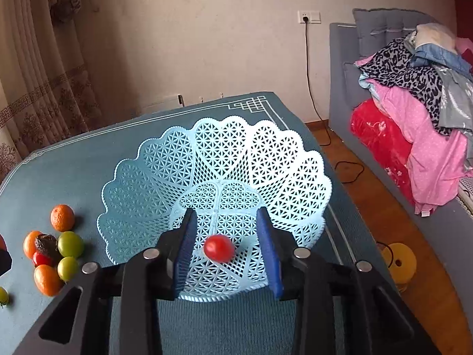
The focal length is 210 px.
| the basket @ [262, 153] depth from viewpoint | 25.3 centimeters. |
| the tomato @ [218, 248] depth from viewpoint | 16.1 centimeters. |
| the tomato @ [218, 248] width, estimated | 2.7 centimeters. |
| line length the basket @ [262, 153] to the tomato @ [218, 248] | 13.2 centimeters. |
